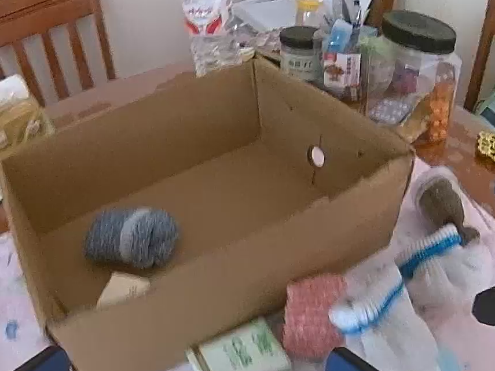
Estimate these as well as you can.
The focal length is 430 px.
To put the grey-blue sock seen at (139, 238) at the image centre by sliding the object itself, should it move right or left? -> right
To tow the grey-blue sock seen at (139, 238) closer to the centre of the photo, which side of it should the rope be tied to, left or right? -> right
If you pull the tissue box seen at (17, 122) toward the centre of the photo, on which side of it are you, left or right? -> right
